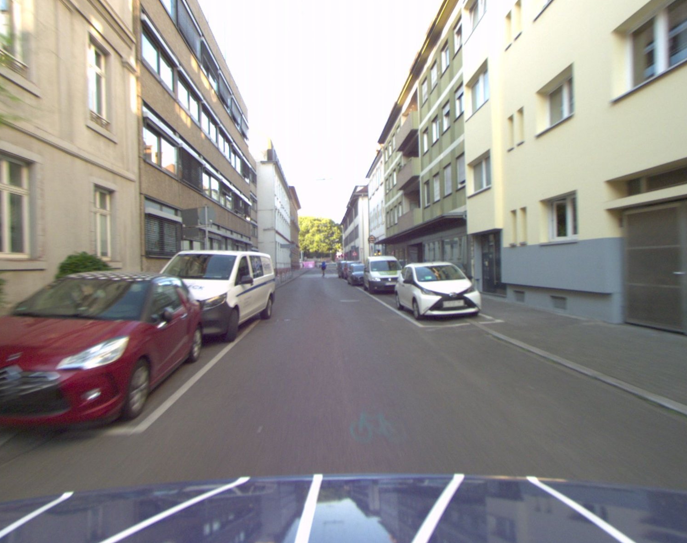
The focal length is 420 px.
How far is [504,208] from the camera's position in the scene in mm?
13522

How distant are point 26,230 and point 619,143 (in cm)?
1157

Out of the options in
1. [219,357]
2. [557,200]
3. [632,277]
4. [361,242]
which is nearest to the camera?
[219,357]

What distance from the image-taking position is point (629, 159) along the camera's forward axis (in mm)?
8112

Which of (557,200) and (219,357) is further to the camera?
(557,200)

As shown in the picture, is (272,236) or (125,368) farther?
(272,236)

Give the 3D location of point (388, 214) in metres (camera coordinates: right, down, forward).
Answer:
(3.80, -5.11, 37.49)

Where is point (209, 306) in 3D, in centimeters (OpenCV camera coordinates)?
(-256, 66, 773)

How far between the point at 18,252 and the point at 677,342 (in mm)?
12090

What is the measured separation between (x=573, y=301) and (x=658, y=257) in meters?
2.59

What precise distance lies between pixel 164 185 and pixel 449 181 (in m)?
12.5

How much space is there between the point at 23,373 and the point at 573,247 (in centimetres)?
1043

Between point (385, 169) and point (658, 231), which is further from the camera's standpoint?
point (385, 169)

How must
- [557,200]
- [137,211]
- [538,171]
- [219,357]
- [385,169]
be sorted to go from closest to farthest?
[219,357]
[557,200]
[538,171]
[137,211]
[385,169]

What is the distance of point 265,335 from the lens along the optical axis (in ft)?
31.8

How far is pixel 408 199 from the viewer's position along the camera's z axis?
29.8 m

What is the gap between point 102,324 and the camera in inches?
174

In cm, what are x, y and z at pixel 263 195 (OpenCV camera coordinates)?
(-1005, -927, 5039)

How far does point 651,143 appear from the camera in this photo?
7.57m

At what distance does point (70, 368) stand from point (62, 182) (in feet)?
22.4

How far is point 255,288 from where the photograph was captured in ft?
32.8

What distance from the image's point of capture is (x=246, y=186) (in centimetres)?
3072

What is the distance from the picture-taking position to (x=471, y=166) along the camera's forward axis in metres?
15.9
